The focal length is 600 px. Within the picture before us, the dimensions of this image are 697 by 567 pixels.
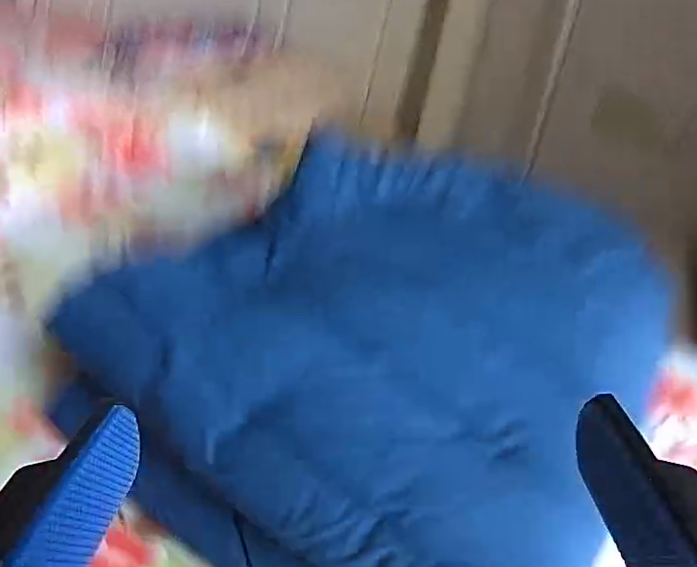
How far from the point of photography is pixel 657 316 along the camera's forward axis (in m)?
0.36

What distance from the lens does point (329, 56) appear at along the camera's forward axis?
49.42 inches

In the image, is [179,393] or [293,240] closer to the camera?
[179,393]

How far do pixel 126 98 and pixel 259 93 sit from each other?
48.1 cm

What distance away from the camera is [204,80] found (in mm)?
1053

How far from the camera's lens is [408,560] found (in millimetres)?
204

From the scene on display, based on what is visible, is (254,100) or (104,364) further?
(254,100)

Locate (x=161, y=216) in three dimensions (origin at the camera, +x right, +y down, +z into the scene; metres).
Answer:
(-0.165, -0.057, 0.510)

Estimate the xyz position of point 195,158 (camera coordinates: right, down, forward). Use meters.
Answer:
(-0.162, -0.130, 0.612)

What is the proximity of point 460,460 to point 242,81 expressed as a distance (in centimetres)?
99.6

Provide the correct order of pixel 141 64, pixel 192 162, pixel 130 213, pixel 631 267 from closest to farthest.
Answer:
pixel 631 267 < pixel 130 213 < pixel 192 162 < pixel 141 64

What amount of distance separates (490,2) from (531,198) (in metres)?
0.84

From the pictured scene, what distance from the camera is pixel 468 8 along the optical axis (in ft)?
3.49

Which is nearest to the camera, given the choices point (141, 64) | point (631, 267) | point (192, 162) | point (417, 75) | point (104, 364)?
point (104, 364)

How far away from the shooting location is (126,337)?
0.25m

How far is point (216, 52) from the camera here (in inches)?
41.36

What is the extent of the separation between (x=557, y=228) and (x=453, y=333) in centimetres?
16.0

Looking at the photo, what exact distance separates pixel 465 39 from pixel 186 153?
2.364 ft

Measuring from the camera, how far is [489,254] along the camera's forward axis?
32.5cm

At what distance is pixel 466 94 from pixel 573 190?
29.5 centimetres

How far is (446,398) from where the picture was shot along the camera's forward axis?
0.777ft

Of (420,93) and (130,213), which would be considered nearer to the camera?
(130,213)

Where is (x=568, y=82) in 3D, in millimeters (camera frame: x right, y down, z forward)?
(430, -388, 1072)
